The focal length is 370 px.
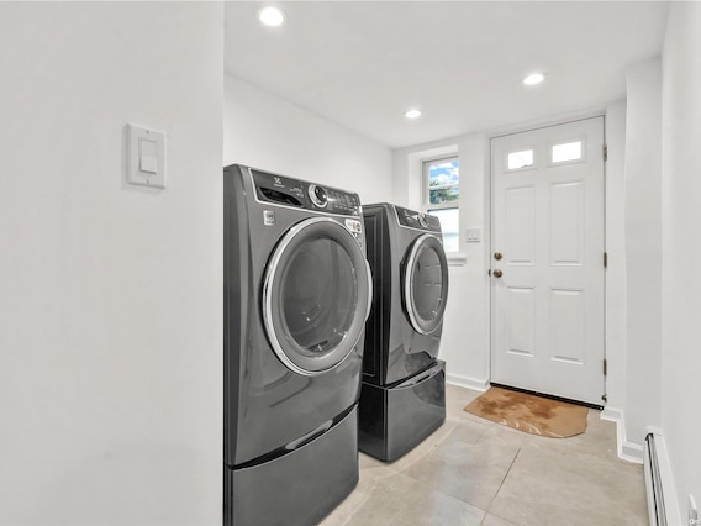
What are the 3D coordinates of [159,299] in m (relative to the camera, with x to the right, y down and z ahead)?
(-0.39, 0.07, 0.76)

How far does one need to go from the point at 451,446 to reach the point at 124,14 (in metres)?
2.27

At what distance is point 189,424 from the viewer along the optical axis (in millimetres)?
819

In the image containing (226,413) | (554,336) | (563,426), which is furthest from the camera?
(554,336)

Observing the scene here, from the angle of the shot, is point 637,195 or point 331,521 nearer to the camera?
point 331,521

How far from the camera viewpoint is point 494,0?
1.62 m

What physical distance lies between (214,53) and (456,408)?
8.46ft

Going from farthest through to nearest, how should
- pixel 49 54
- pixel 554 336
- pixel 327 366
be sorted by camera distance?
pixel 554 336
pixel 327 366
pixel 49 54

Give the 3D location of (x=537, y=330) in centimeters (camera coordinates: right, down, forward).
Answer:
(145, 52, 297)

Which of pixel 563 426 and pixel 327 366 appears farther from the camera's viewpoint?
pixel 563 426

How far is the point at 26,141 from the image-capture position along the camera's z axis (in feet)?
1.94

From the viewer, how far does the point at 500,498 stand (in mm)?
1645

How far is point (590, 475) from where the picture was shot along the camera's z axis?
184cm

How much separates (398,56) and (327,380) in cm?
170

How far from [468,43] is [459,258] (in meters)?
1.69

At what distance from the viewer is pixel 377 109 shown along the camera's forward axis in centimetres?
271

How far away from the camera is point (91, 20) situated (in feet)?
2.18

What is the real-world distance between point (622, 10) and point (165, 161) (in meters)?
2.04

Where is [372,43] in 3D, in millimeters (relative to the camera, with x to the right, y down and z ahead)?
(108, -1113, 1908)

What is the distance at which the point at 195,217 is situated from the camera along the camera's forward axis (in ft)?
2.68

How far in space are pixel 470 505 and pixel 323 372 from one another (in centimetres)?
89

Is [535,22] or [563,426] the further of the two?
[563,426]

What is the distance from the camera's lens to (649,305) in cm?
205
